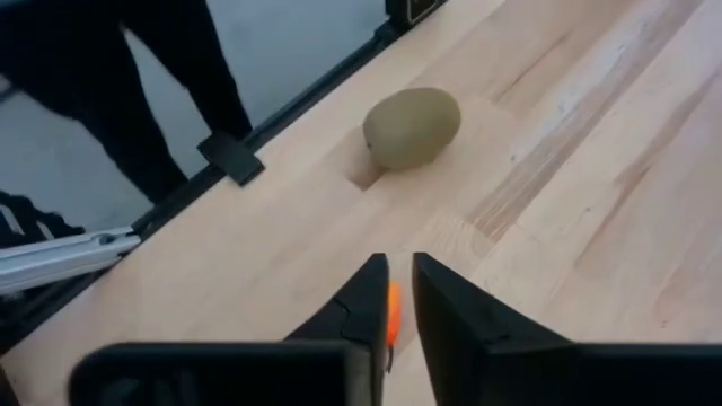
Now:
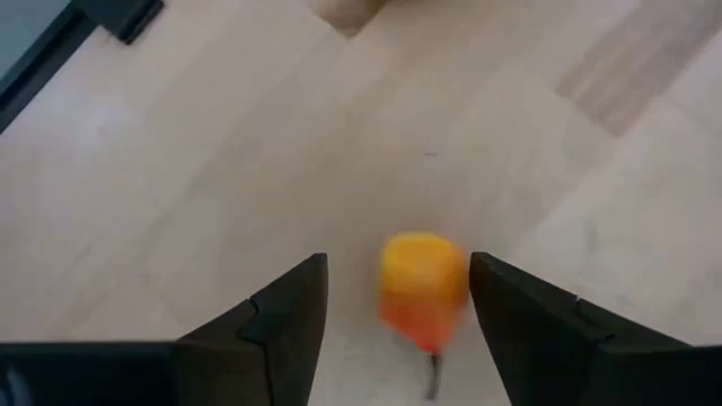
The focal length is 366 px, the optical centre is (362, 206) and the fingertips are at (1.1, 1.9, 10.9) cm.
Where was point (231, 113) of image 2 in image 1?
[296, 227]
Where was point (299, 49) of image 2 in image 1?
[336, 195]
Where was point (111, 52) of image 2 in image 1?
[231, 190]
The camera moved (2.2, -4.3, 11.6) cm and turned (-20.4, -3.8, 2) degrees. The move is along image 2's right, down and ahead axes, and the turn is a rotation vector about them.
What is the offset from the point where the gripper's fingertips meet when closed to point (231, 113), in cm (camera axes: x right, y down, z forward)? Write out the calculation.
Match in image 1: (296, 227)
Lens distortion: small
Corrected for the turn = (296, 227) rotated by (20.4, 3.8, -2) degrees = (317, 96)
Disparity in x = 317 - 231 = 86 px
Pixels from centre = 317 - 362 = -45 px
Depth = (focal length · move right - pixels from centre · move ahead) / disparity = (366 · 2.2 - (-45) · 11.6) / 86 = (805.2 - (-522)) / 86 = 1327.2 / 86 = 15.4 cm
Right of the camera = (x - centre x) · depth / focal length = (231 - 362) · 15.4 / 366 = -5.5 cm
Down from the camera = (y - centre y) · depth / focal length = (113 - 206) · 15.4 / 366 = -3.9 cm
Offset = (right, down, depth) - fingertips = (-5.5, -3.9, 15.4) - (1.1, 1.9, 10.9) = (-6.6, -5.8, 4.5) cm
Between the fingers? no
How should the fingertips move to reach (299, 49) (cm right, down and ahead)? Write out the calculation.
Match in image 1: (336, 195)
Lens distortion: small
Corrected for the turn = (336, 195) rotated by (20.4, 3.8, -2) degrees = (357, 58)
Disparity in x = 357 - 299 = 58 px
Pixels from centre = 357 - 362 = -5 px
Depth = (focal length · move right - pixels from centre · move ahead) / disparity = (366 · 2.2 - (-5) · 11.6) / 58 = (805.2 - (-58)) / 58 = 863.2 / 58 = 14.9 cm
Right of the camera = (x - centre x) · depth / focal length = (299 - 362) · 14.9 / 366 = -2.6 cm
Down from the camera = (y - centre y) · depth / focal length = (49 - 206) · 14.9 / 366 = -6.4 cm
Offset = (right, down, depth) - fingertips = (-2.6, -6.4, 14.9) - (1.1, 1.9, 10.9) = (-3.7, -8.3, 4.0) cm
Between the fingers? no
